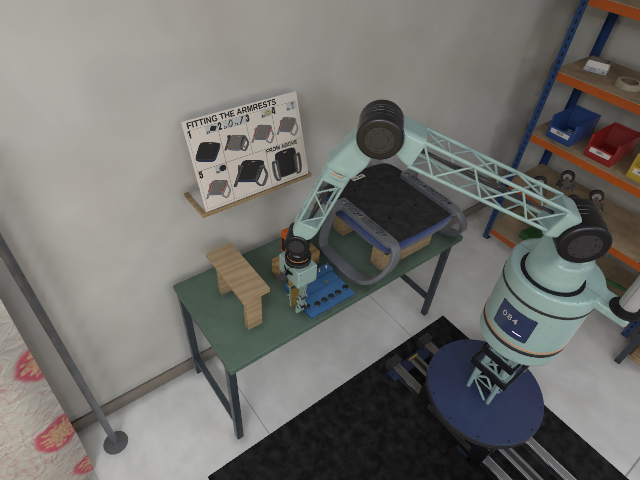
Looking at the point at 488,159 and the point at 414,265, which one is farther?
the point at 414,265

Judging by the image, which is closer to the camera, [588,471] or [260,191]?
[260,191]

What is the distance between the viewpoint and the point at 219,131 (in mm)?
1442

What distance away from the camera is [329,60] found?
163.2cm

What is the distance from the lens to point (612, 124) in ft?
7.80

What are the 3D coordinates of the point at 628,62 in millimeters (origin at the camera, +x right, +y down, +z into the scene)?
(1607, -925, 2362)

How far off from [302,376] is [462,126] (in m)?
1.57

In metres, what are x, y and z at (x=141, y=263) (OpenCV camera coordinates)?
(-0.648, 0.085, 1.645)

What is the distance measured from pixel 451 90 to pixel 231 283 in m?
1.45

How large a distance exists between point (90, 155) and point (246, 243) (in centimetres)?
76.8

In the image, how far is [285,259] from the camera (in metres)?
1.54

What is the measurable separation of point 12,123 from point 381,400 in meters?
1.81

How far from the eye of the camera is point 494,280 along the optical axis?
2.77 meters

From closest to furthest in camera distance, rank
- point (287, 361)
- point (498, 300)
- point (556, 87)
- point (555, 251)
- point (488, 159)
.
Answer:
point (488, 159)
point (555, 251)
point (498, 300)
point (287, 361)
point (556, 87)

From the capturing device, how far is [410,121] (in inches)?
46.05

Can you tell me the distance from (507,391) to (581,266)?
0.86 meters

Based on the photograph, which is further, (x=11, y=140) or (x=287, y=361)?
(x=287, y=361)

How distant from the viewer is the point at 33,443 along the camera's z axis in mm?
1485

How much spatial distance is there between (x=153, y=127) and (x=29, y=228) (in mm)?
460

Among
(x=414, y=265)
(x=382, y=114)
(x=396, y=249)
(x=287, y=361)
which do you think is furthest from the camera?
(x=287, y=361)

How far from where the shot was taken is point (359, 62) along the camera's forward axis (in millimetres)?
1727

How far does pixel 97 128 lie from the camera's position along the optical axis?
4.152 feet

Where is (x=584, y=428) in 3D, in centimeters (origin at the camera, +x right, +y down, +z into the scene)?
(123.3, 87.9, 211.3)
